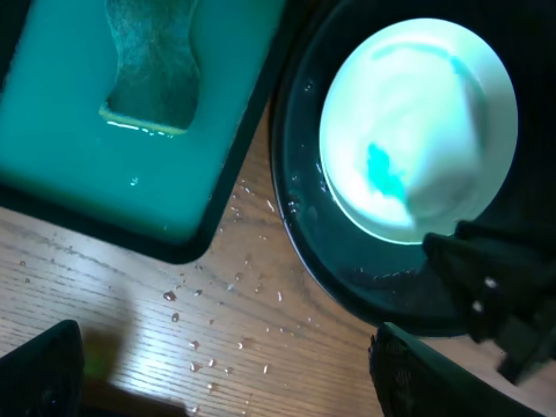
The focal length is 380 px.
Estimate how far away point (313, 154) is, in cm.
32.1
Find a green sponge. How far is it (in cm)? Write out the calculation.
Position in the image: (153, 64)
Edge pixels: (117, 63), (197, 67)
Size in pixels = sqrt((197 - 117)^2 + (67 - 63)^2) = 80 px
True size ≈ 5.7 cm
Distance from the camera = focal length * true size / size in pixels = 380 * 5.7 / 80 = 27.1 cm
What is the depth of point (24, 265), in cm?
30.0
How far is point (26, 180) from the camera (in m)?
0.285
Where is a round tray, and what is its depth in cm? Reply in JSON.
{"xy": [300, 220], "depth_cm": 32.5}
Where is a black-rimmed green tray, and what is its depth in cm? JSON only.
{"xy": [63, 151], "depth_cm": 28.6}
